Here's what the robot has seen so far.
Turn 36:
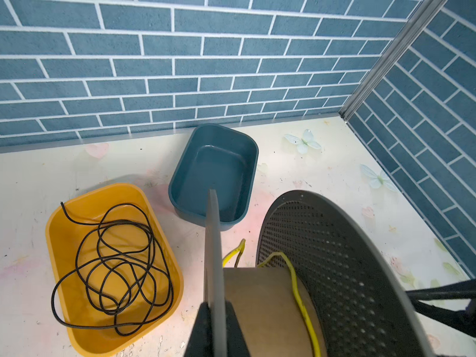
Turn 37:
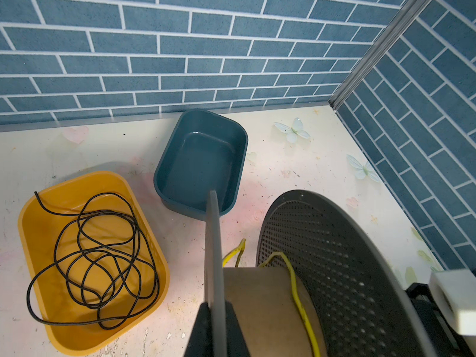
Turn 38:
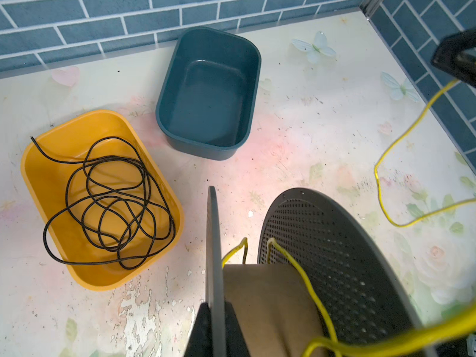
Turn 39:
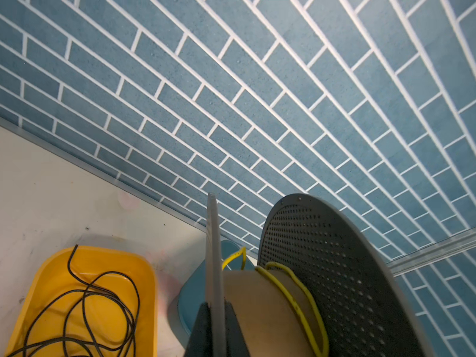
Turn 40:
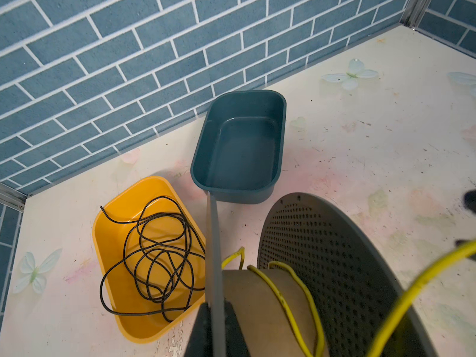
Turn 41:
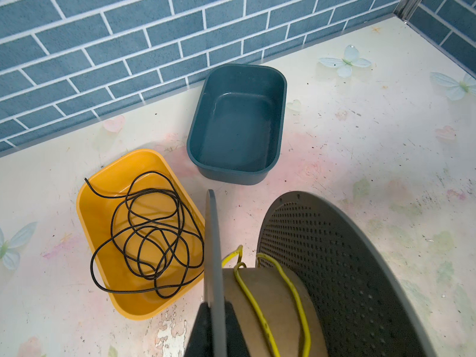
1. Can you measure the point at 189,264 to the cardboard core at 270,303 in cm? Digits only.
24.5
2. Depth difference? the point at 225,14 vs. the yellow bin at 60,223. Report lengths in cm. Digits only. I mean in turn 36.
11.5
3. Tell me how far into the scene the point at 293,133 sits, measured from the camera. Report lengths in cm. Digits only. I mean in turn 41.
45.5
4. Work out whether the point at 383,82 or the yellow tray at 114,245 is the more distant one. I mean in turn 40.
point at 383,82
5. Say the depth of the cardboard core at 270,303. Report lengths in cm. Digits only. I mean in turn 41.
11.5
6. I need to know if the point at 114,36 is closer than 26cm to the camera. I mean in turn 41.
Nope
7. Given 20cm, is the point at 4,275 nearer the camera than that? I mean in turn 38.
Nope
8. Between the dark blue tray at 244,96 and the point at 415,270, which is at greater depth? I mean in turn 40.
dark blue tray at 244,96
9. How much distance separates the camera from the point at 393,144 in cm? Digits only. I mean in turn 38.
51.2
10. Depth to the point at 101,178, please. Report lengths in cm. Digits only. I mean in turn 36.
42.5
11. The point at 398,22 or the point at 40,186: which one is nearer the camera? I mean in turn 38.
point at 40,186
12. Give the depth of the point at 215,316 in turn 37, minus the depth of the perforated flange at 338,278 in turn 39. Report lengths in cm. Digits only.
-3.2
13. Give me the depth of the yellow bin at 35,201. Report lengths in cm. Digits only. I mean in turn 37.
28.1
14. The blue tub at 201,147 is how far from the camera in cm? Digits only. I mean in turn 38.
33.5
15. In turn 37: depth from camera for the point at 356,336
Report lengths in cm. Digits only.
8.8
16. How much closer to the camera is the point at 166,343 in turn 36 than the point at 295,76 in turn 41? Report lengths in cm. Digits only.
23.3
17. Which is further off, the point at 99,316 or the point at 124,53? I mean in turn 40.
point at 124,53
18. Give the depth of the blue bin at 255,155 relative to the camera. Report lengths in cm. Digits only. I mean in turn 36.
49.9
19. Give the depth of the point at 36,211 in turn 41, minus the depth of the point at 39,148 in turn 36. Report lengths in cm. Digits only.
-7.7
